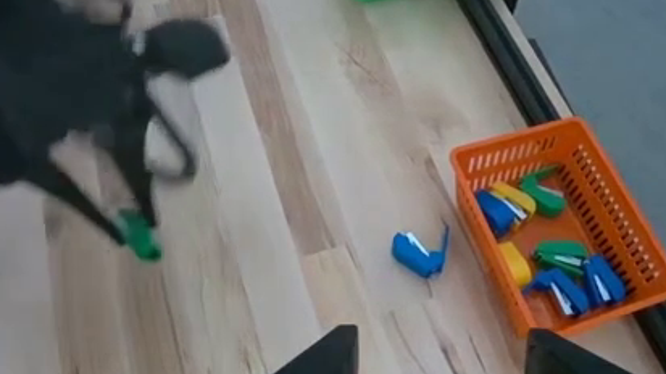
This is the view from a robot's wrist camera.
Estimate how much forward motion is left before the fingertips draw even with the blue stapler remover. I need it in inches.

The blue stapler remover: 10.6 in.

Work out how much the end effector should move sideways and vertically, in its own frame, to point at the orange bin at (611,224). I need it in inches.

It's 6.0 in right and 2.3 in down in the gripper's frame.

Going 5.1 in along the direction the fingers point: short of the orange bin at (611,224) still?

Yes.

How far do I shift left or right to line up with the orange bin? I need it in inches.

6.0 in right, roughly.

